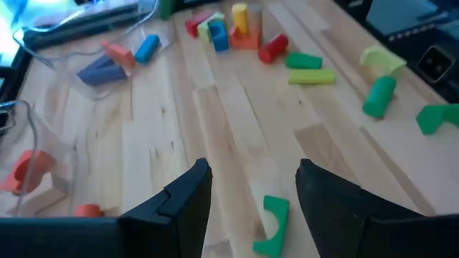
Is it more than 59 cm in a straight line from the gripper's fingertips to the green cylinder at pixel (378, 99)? no
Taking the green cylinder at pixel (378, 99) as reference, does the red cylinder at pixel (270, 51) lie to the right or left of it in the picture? left
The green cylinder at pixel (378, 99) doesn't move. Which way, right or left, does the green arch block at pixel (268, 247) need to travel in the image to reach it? right
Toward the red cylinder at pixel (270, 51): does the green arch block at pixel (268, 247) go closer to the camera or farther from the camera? farther
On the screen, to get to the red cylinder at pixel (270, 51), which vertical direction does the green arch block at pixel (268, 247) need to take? up
